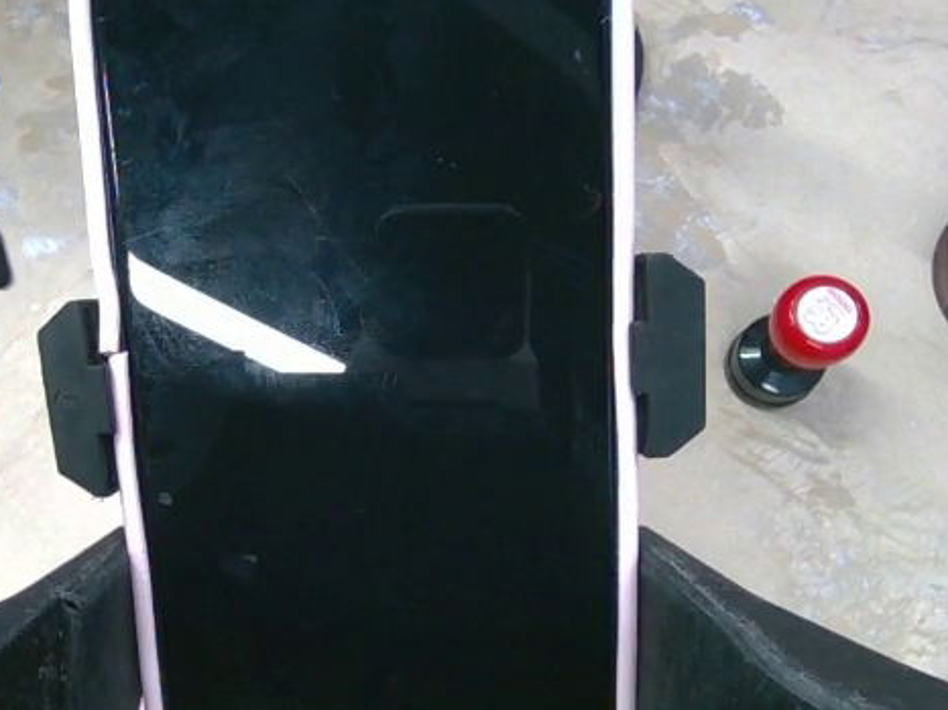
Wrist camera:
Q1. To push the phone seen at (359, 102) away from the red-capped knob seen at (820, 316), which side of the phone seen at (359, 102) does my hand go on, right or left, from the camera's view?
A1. right

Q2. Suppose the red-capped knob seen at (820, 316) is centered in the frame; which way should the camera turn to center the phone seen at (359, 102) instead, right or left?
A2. left

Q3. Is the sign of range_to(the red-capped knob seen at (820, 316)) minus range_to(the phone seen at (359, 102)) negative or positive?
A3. positive

